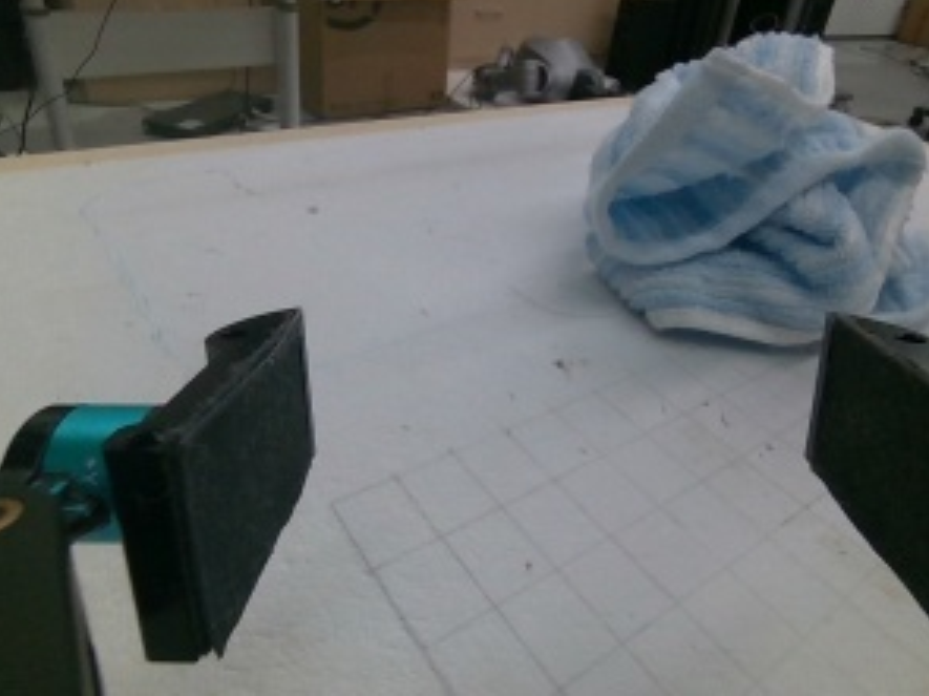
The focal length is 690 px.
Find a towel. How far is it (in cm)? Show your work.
Location: (751, 193)
Edges: (589, 222), (924, 164)
Size in the image = sqrt((924 - 589)**2 + (222 - 164)**2) = 340 px
True size ~ 13.1 cm
Distance = focal length * true size / size in the image = 690 * 13.1 / 340 = 26.6 cm
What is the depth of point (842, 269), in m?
0.257
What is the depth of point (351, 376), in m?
0.228
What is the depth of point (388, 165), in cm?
39.0
